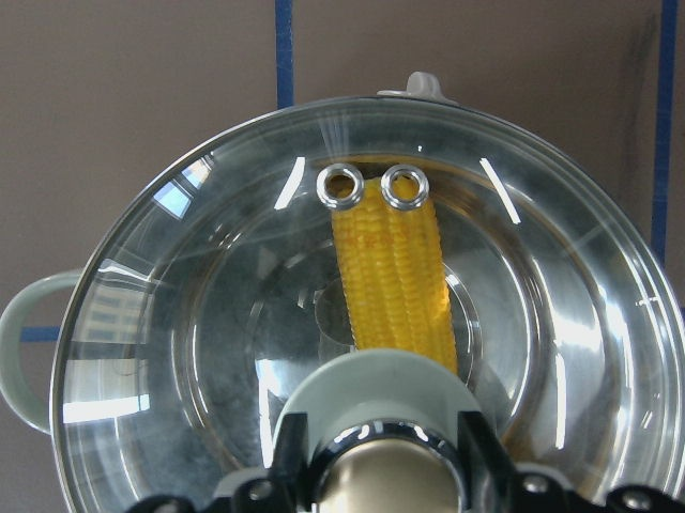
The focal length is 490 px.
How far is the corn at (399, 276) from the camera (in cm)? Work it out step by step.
Real size ≈ 4.7 cm
Edges: (344, 286), (442, 270)
Size in the image = sqrt((442 - 344)^2 + (286 - 270)^2) = 99 px
Depth = focal length * real size / size in the image = 490 * 4.7 / 99 = 23.3 cm
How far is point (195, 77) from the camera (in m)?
0.30
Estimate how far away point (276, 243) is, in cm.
25.9
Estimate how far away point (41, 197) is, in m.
0.31
